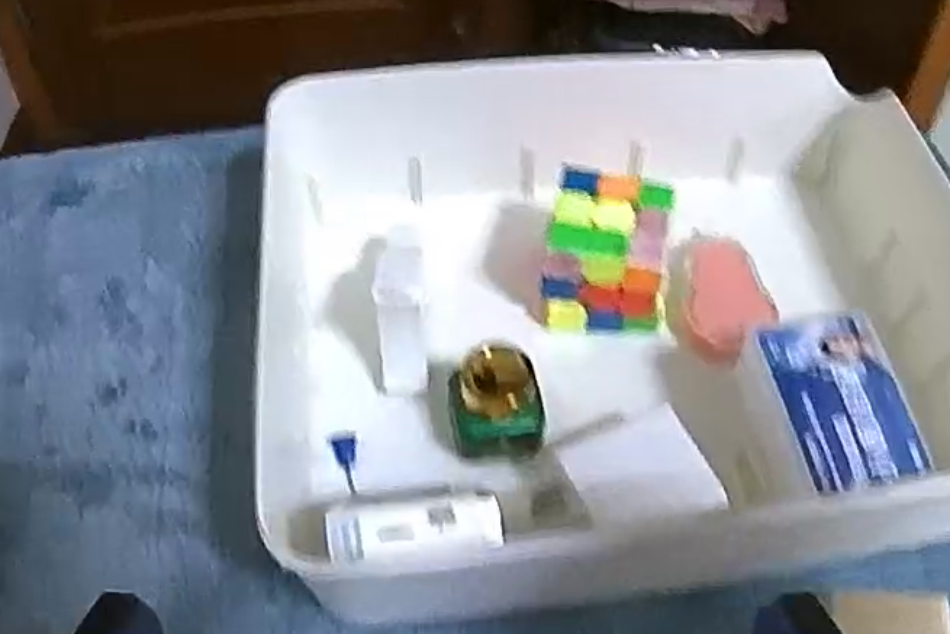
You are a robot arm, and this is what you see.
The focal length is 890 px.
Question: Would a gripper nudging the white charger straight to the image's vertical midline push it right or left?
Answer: Left

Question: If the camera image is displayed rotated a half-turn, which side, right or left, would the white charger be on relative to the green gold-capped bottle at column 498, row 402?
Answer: Left

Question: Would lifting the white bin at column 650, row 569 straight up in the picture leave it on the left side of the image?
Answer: No

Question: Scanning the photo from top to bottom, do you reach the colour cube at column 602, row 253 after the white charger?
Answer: No

